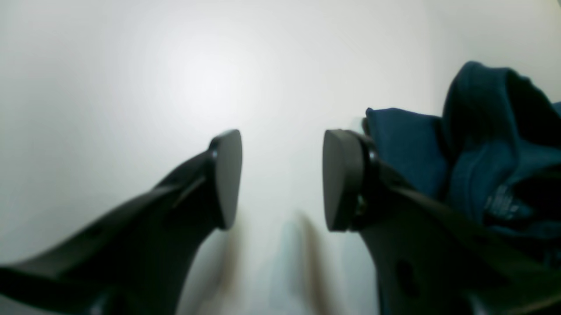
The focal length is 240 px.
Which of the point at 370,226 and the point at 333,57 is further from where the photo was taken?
the point at 333,57

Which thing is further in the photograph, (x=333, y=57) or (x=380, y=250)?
(x=333, y=57)

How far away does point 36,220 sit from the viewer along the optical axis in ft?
0.44

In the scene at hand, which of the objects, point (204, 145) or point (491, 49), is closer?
point (204, 145)

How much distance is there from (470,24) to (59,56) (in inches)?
15.39

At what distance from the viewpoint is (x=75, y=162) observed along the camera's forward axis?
0.15 metres

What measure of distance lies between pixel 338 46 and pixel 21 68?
234mm

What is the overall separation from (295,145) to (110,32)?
0.518ft

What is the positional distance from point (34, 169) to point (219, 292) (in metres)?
0.13

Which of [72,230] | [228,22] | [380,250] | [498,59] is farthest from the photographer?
[498,59]

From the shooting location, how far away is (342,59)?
213 millimetres

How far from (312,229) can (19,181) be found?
18.2 cm

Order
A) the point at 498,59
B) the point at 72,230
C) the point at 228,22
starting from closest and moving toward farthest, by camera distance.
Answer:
the point at 72,230, the point at 228,22, the point at 498,59

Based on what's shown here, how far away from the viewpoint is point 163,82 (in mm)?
170

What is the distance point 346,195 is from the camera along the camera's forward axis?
0.280 ft

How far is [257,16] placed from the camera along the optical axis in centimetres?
20.3

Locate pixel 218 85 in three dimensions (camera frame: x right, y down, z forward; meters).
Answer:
(-0.051, -0.056, 0.179)

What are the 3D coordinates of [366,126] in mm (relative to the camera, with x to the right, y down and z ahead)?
(69, -29, 201)

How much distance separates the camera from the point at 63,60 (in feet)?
0.52

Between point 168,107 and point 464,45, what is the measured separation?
0.30 m

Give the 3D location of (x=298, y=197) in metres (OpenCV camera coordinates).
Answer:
(0.010, 0.027, 0.172)

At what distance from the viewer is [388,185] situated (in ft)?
0.26

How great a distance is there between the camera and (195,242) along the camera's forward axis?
8.4cm
